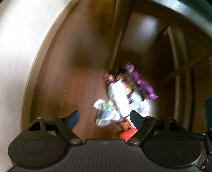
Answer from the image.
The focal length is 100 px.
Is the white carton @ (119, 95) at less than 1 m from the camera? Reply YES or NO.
YES.
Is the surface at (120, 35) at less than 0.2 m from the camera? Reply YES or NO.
NO.
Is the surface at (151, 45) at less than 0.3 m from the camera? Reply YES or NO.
NO.
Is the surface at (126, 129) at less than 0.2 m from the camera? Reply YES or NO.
NO.
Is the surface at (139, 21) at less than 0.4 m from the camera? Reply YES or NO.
NO.
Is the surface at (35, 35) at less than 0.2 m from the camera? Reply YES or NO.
NO.
